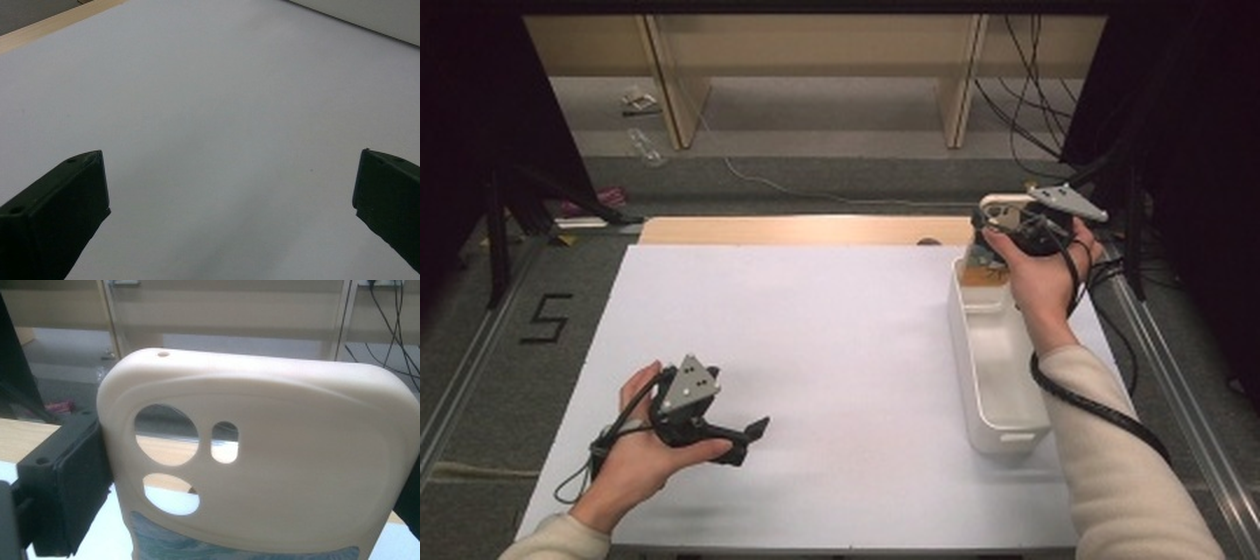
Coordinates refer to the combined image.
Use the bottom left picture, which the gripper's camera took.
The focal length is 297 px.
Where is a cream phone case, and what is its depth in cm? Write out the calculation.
Location: (264, 458)
Opposite edges: (109, 454), (417, 454)
Size in pixels = 417 - 109 = 308 px
True size ≈ 8.0 cm
Distance = focal length × true size / size in pixels = 297 × 8.0 / 308 = 7.7 cm
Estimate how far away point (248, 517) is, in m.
0.083
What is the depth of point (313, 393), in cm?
6.7
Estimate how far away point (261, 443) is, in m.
0.074
